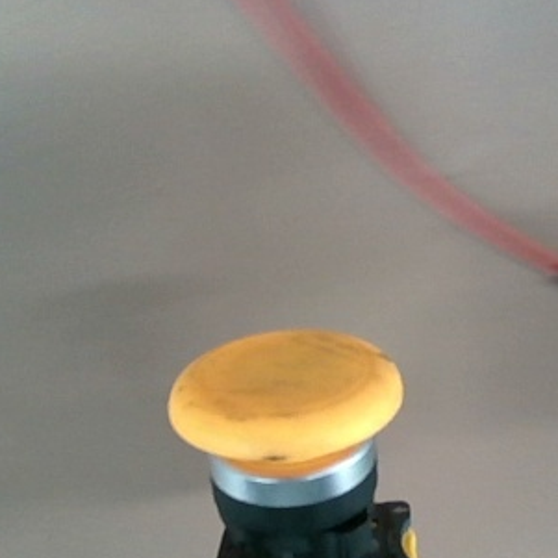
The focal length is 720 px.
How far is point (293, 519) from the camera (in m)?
0.12
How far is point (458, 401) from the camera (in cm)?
24.9
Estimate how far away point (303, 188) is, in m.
0.21
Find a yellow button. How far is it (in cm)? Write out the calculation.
Position in the image: (282, 403)
Edges: (169, 404), (399, 404)
Size in the image = 399 − 169 = 230 px
Actual size ≈ 3.9 cm
Distance from the camera = focal length × actual size / size in the image = 720 × 3.9 / 230 = 12.2 cm
